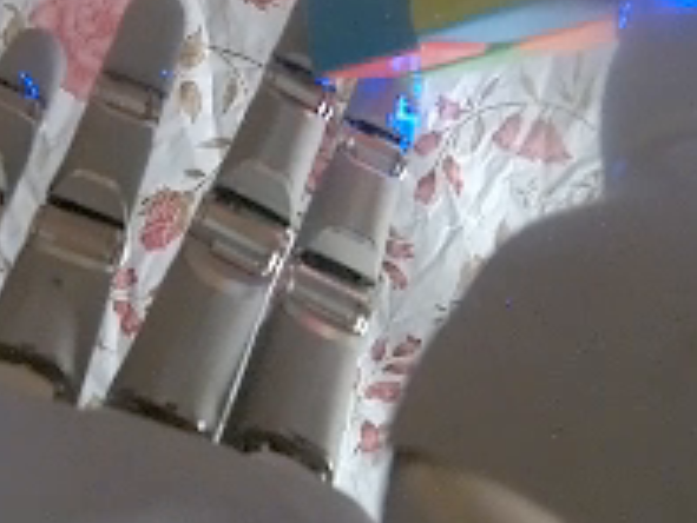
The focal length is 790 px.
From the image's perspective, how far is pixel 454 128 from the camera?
0.548 m

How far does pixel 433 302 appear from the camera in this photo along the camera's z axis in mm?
585

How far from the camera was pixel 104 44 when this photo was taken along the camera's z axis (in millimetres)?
494

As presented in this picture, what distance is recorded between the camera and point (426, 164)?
550 mm

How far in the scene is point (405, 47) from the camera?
12.9cm

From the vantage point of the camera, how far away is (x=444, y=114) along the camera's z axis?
21.37 inches

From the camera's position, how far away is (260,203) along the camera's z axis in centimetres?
13.9

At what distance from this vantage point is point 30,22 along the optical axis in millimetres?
478

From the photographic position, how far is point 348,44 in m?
0.134
